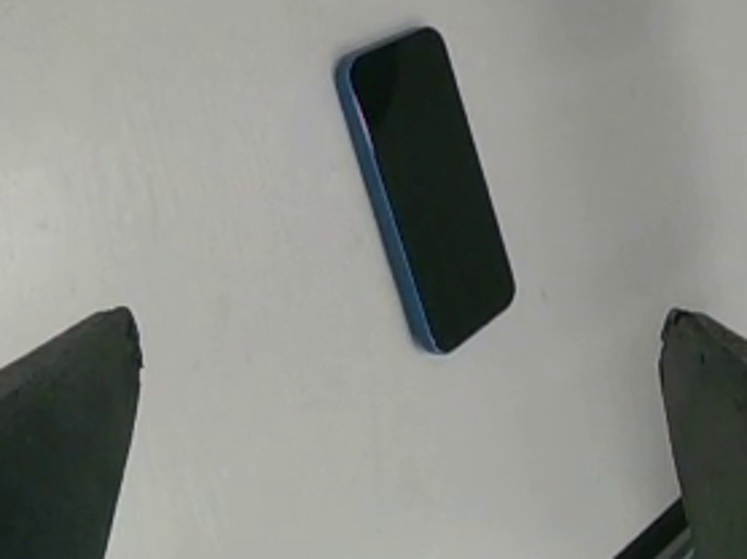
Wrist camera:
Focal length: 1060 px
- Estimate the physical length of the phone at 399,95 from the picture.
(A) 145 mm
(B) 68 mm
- (A)
